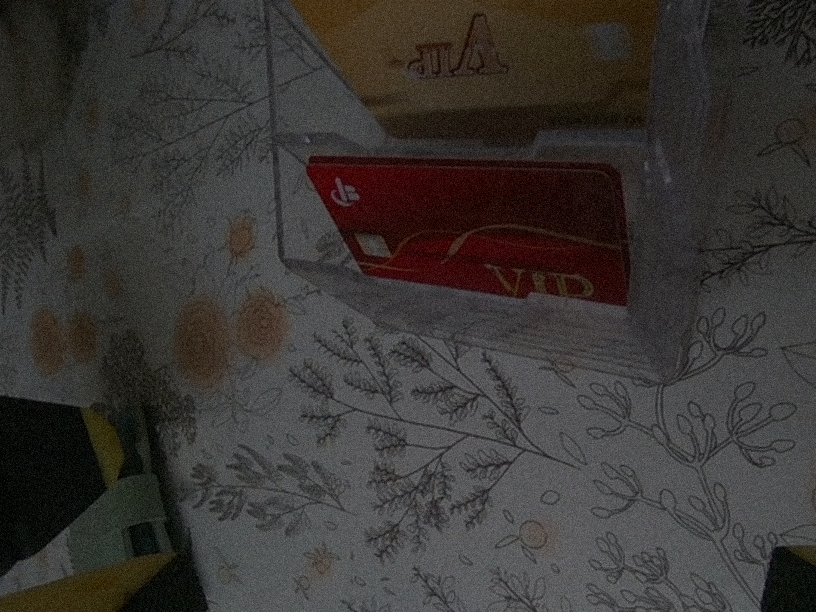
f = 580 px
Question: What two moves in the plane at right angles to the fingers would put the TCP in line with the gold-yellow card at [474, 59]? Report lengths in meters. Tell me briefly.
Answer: That's 0.001 m left and 0.077 m up.

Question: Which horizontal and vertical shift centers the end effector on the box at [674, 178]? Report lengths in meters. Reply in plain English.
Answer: Needs 0.041 m right and 0.054 m up to point at the box at [674, 178].

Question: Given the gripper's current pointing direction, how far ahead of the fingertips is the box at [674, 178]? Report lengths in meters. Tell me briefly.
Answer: Something like 0.056 m.

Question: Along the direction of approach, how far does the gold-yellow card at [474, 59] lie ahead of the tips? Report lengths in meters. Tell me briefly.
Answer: Looks like 0.079 m.

